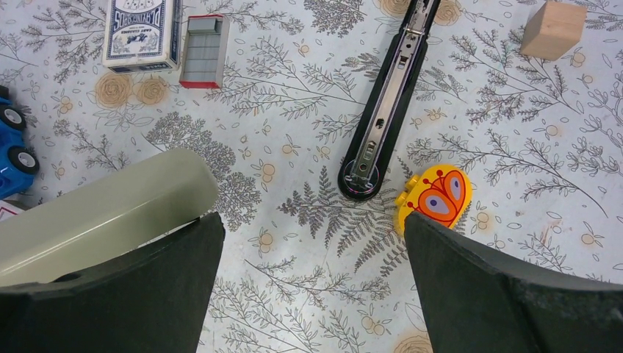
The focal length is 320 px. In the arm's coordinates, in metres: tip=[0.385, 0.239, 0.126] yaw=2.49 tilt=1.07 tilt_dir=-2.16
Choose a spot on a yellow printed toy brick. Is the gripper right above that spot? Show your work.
Yellow printed toy brick: at (438, 194)
Where the gripper would land: (330, 229)
Gap right in the image ~ 0.080 m
Gap up in the image ~ 0.023 m
Image right, in the arm's axes = (cos(yaw), sin(yaw)) = (cos(2.49), sin(2.49)) = (-0.795, 0.606)
Image up, in the arm's axes = (-sin(yaw), cos(yaw)) = (-0.606, -0.795)
Move = gap right * image right + gap up * image up = 0.080 * (-0.795, 0.606) + 0.023 * (-0.606, -0.795) = (-0.078, 0.030) m
Goal = tip + move = (0.385, 0.239) + (-0.078, 0.030) = (0.307, 0.269) m
Length of the move = sqrt((-0.078)**2 + 0.030**2) = 0.084 m
Lined up (within 0.02 m)? 0.084 >= 0.02, so no
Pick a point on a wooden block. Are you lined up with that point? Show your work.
Wooden block: at (555, 27)
Where the gripper would land: (330, 229)
Gap right in the image ~ 0.178 m
Gap up in the image ~ 0.152 m
Image right, in the arm's axes = (cos(yaw), sin(yaw)) = (cos(2.49), sin(2.49)) = (-0.795, 0.606)
Image up, in the arm's axes = (-sin(yaw), cos(yaw)) = (-0.606, -0.795)
Move = gap right * image right + gap up * image up = 0.178 * (-0.795, 0.606) + 0.152 * (-0.606, -0.795) = (-0.234, -0.013) m
Goal = tip + move = (0.385, 0.239) + (-0.234, -0.013) = (0.151, 0.226) m
Length of the move = sqrt((-0.234)**2 + (-0.013)**2) = 0.234 m
Lined up (within 0.02 m)? 0.234 >= 0.02, so no
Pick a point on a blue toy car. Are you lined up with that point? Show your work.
Blue toy car: at (18, 161)
Where the gripper would land: (330, 229)
Gap right in the image ~ -0.280 m
Gap up in the image ~ 0.062 m
Image right, in the arm's axes = (cos(yaw), sin(yaw)) = (cos(2.49), sin(2.49)) = (-0.795, 0.606)
Image up, in the arm's axes = (-sin(yaw), cos(yaw)) = (-0.606, -0.795)
Move = gap right * image right + gap up * image up = -0.280 * (-0.795, 0.606) + 0.062 * (-0.606, -0.795) = (0.185, -0.219) m
Goal = tip + move = (0.385, 0.239) + (0.185, -0.219) = (0.570, 0.020) m
Length of the move = sqrt(0.185**2 + (-0.219)**2) = 0.287 m
Lined up (within 0.02 m)? 0.287 >= 0.02, so no
